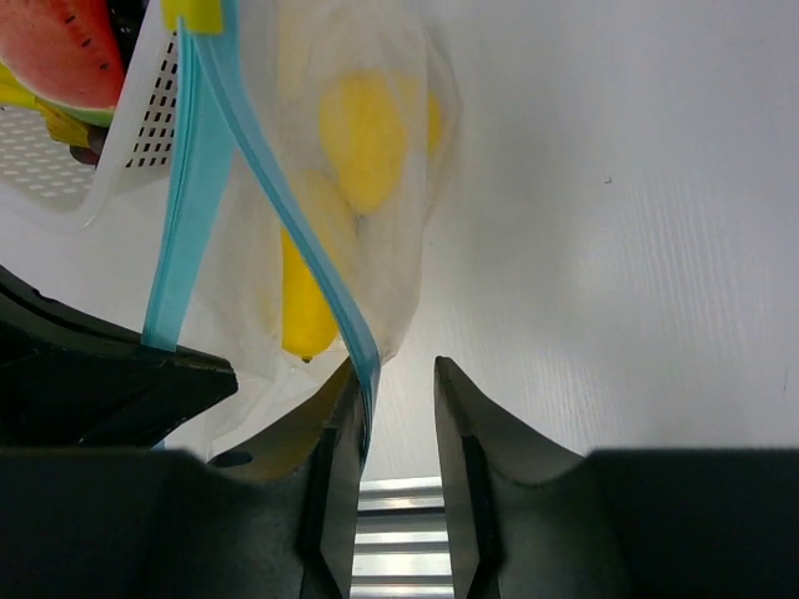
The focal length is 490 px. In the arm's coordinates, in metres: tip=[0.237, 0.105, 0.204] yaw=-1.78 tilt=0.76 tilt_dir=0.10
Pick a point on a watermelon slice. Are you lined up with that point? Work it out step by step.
Watermelon slice: pixel (59, 49)
Where the gripper would land, going straight down: (483, 291)
Offset right in the image ≈ -0.224 m
Offset up in the image ≈ 0.144 m
Image right, in the arm's axes = (cos(yaw), sin(yaw)) = (cos(-1.78), sin(-1.78)) = (-0.208, -0.978)
Image up, in the arm's axes = (-sin(yaw), cos(yaw)) = (0.978, -0.208)
Move = offset right · image right + offset up · image up = -0.224 · (-0.208, -0.978) + 0.144 · (0.978, -0.208) = (0.187, 0.189) m
Goal = tip + move = (0.237, 0.105) + (0.187, 0.189) = (0.424, 0.294) m
Distance to move = √(0.187² + 0.189²) = 0.266 m
Lined up (within 0.02 m)? 0.266 ≥ 0.02, so no
